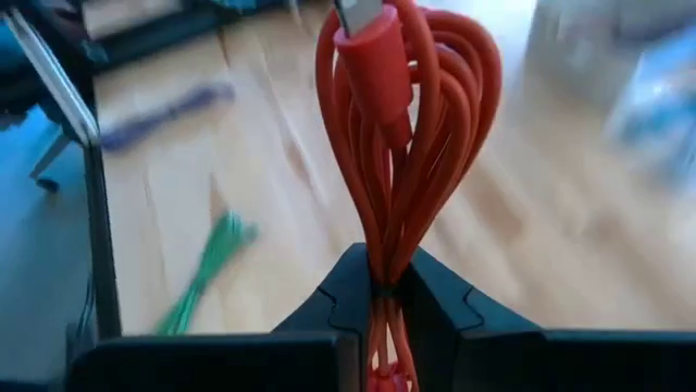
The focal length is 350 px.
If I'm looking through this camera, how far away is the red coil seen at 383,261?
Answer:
88mm
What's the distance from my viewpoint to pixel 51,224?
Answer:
1372mm
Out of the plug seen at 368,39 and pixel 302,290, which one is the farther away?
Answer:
pixel 302,290
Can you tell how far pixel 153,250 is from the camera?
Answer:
369mm
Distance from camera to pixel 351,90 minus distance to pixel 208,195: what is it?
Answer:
-325mm
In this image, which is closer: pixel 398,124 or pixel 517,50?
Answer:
pixel 398,124
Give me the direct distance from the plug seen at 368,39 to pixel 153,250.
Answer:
385mm
